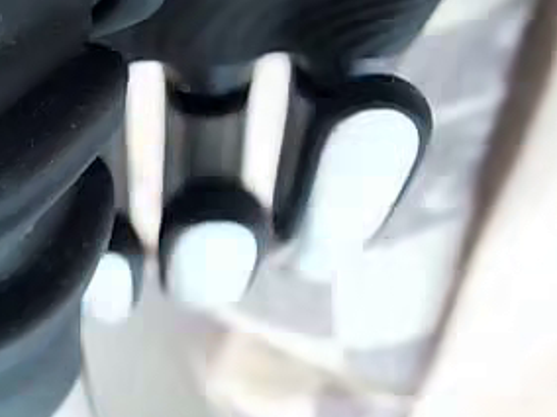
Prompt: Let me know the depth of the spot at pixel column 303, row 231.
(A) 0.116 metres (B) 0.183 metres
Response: (A)

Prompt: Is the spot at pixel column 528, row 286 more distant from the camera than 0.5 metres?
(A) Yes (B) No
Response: (B)

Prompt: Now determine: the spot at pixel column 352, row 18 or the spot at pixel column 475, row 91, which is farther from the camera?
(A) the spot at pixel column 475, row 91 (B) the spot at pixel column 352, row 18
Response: (A)

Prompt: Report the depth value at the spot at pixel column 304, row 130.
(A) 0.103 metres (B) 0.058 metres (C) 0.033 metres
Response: (A)

